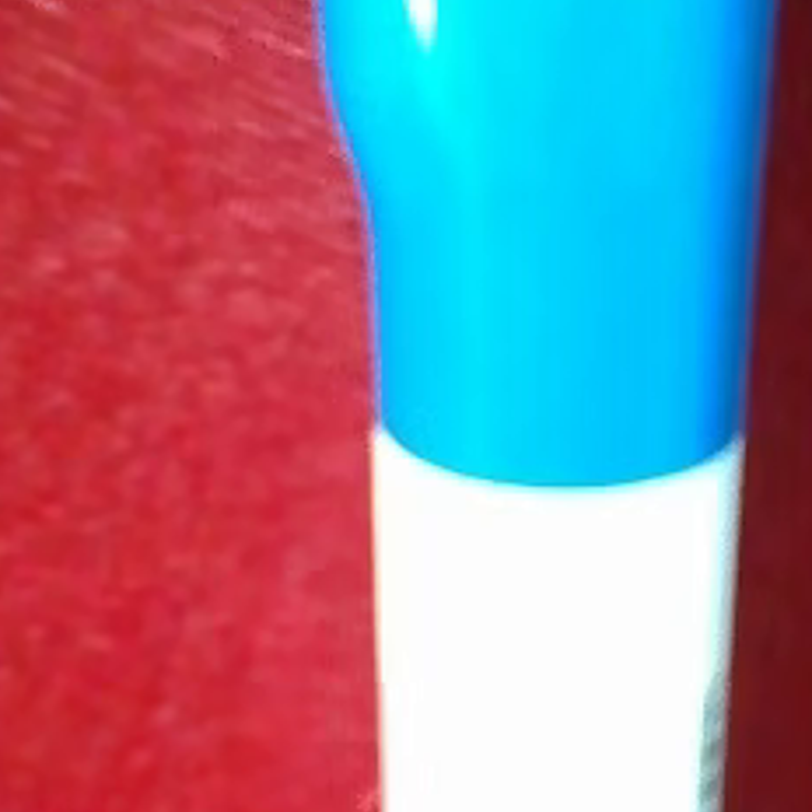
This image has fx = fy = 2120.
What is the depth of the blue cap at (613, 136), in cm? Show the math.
Real span ≈ 1.6 cm
Endpoints: (348, 136), (761, 136)
Apparent span = 761 − 348 = 413 px
Depth = focal length × real span ÷ apparent span = 2120 × 1.6 ÷ 413 = 8.2 cm
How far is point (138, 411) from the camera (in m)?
0.125
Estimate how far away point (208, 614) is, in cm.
13.2
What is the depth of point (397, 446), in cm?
9.0
